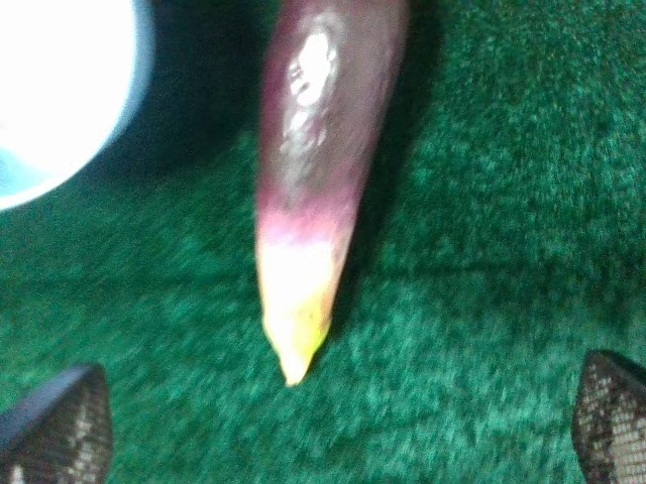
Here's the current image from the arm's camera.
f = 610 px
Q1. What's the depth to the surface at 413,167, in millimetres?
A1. 255 mm

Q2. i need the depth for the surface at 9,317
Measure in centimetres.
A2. 26.4 cm

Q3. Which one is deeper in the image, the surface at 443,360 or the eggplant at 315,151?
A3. the surface at 443,360

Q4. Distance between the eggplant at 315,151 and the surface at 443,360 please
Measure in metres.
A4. 0.125 m

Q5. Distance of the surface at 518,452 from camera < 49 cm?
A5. yes

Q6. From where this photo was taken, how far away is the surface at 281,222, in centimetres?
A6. 22.5 cm

